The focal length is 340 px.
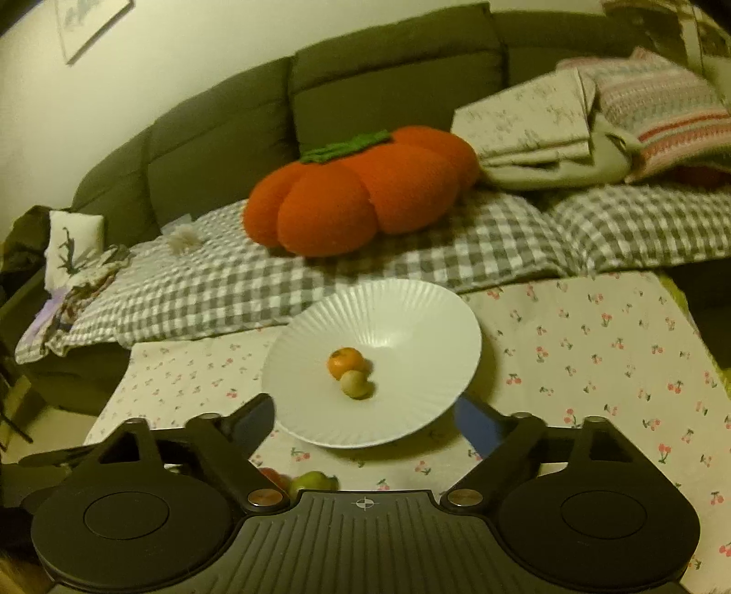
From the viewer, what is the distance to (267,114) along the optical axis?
81.0 cm

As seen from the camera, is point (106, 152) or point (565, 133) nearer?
point (565, 133)

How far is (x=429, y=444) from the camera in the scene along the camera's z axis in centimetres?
25.9

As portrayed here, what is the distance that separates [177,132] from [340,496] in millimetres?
1217

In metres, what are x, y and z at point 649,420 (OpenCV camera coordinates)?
(0.231, 0.085, 0.197)

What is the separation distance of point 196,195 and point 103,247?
0.483m

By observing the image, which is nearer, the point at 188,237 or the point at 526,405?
the point at 526,405

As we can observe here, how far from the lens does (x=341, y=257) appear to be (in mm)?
444

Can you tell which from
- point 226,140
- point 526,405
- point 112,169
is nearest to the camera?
point 526,405

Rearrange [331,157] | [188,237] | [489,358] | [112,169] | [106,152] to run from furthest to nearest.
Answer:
[106,152] → [112,169] → [188,237] → [331,157] → [489,358]

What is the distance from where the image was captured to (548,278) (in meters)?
0.348

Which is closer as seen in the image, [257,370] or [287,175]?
[257,370]

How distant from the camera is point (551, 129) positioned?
1.384 feet

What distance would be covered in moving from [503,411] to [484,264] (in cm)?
18.5

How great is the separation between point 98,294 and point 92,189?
638 mm

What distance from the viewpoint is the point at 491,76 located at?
0.637 metres

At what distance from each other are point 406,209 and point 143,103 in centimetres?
130.7

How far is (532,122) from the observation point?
45.5 cm

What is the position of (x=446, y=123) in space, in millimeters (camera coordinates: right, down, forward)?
(190, -459, 708)

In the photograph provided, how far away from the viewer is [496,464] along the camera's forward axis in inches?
2.66

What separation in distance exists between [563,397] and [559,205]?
1.173ft

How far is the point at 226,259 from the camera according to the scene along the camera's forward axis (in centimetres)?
51.3

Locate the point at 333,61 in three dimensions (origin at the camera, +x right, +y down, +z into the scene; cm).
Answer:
(-8.9, -68.8, 73.5)
